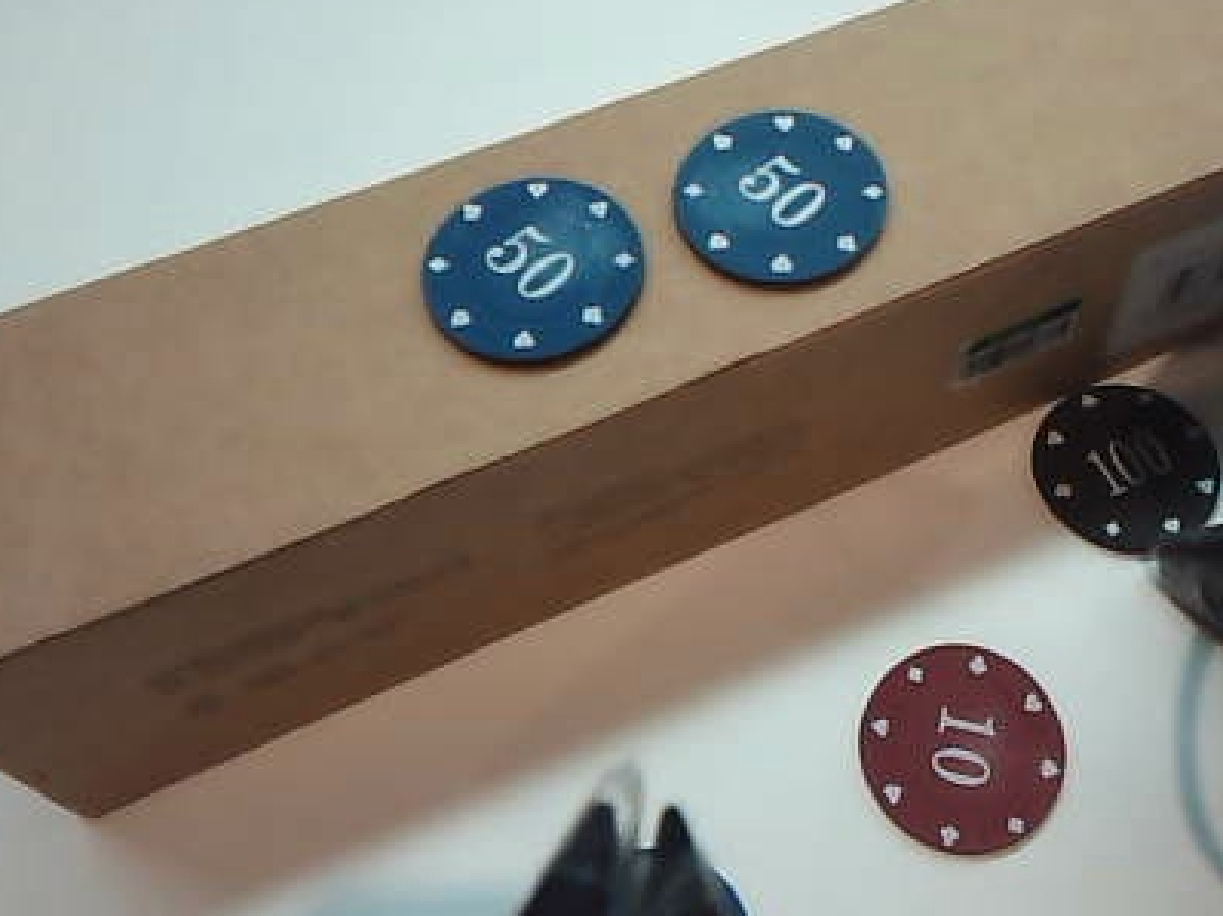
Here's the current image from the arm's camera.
> What would you say the width of the red chip at (960, 730) is? Reply in plain English.
A gripper closing on the red chip at (960, 730) needs an opening of about 38 mm.
> What depth would a depth sensor at the camera report for the red chip at (960, 730)? Reply in plain English.
The estimated depth of the red chip at (960, 730) from the camera is 265 mm.
